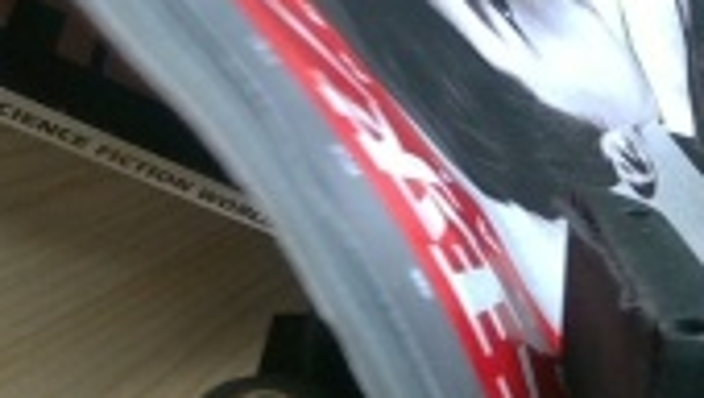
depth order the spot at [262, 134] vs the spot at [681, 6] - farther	spot at [681, 6]
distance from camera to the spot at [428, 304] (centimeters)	8.6
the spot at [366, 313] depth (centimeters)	8.1
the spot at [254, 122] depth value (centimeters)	8.4
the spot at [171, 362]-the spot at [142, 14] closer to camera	spot at [142, 14]
